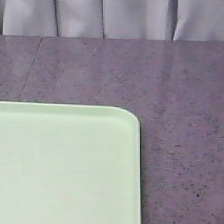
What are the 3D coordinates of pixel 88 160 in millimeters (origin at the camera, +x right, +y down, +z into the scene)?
(-22, 46, 485)

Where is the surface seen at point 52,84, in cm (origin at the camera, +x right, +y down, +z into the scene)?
(-7.2, -3.3, 62.4)

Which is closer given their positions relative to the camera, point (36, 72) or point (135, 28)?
point (36, 72)

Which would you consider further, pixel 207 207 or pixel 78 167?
pixel 78 167

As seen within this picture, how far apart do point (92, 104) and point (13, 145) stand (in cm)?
11.7

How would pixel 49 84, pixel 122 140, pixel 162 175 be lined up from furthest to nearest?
1. pixel 49 84
2. pixel 122 140
3. pixel 162 175

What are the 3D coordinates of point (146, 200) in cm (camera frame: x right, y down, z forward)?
(3.0, 7.6, 44.1)

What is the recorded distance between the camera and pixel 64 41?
29.17 inches

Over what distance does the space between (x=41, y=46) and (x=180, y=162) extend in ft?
1.030

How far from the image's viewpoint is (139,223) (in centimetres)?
39.9

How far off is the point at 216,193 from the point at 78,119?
0.171 metres

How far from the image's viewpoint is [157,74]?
2.156 feet

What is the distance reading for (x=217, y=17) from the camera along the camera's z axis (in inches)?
28.84

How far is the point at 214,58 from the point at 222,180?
27.3cm

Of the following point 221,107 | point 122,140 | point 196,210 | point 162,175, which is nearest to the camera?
point 196,210

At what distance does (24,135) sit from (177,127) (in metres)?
0.159

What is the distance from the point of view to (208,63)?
0.686 m

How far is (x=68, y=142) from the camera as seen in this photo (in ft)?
1.675

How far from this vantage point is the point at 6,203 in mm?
428

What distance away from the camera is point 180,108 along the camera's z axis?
0.581 m

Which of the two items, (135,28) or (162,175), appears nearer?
(162,175)

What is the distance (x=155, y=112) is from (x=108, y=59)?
0.483 feet

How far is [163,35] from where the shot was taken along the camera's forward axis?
29.44 inches
